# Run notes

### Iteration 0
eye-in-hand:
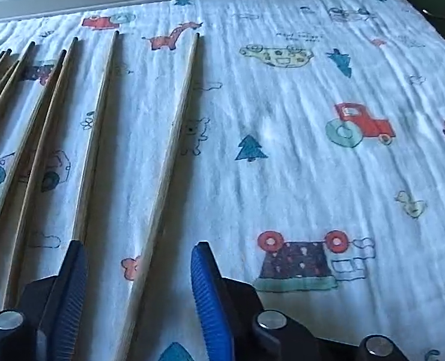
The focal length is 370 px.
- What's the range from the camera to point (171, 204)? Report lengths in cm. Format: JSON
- {"value_cm": 16.7}
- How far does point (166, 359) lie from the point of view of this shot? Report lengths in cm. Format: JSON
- {"value_cm": 12.4}
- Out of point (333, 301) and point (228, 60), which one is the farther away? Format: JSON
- {"value": "point (228, 60)"}
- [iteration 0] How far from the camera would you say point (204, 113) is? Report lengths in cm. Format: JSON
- {"value_cm": 20.5}
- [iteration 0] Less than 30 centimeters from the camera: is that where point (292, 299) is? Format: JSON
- {"value": true}

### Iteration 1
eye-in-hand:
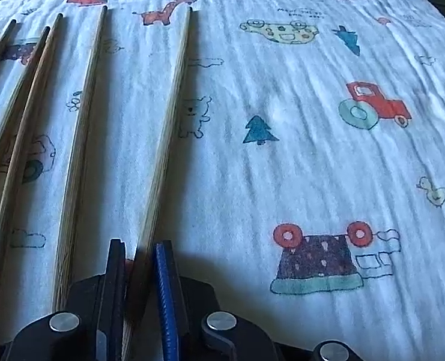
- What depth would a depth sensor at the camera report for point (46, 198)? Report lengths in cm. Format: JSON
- {"value_cm": 13.9}
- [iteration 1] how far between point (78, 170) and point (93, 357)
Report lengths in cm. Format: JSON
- {"value_cm": 9.2}
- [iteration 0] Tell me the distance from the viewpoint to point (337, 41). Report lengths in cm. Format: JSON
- {"value_cm": 26.3}
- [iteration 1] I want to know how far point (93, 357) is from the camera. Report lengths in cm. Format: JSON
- {"value_cm": 6.7}
